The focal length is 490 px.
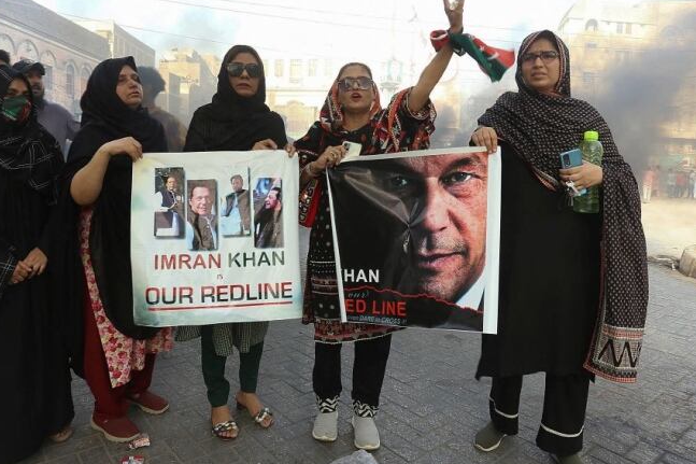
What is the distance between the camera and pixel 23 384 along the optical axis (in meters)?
2.28

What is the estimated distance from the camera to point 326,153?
239 centimetres

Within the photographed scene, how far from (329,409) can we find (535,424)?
1.23m

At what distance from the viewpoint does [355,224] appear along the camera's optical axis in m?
2.45

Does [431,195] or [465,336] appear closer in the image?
[431,195]

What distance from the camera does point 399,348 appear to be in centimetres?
408

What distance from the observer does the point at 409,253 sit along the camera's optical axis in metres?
2.40

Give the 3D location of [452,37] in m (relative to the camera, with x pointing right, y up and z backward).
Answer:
(0.46, 0.87, -2.20)

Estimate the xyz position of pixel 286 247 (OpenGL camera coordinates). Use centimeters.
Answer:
(-31, -7, -248)

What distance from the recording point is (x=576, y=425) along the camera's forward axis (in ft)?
7.95

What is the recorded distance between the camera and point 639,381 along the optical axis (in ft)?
12.2

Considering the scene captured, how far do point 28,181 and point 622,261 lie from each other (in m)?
2.68

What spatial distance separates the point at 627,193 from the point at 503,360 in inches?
36.3

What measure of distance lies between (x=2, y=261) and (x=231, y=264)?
3.36 ft

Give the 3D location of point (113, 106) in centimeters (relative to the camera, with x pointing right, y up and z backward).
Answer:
(-118, 64, -241)

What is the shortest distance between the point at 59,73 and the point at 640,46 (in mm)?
33491

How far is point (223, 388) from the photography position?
2.69 m

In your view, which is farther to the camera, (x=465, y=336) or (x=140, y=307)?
(x=465, y=336)

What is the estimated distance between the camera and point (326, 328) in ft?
8.33

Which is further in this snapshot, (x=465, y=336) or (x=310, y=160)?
(x=465, y=336)

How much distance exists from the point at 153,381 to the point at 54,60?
3187cm
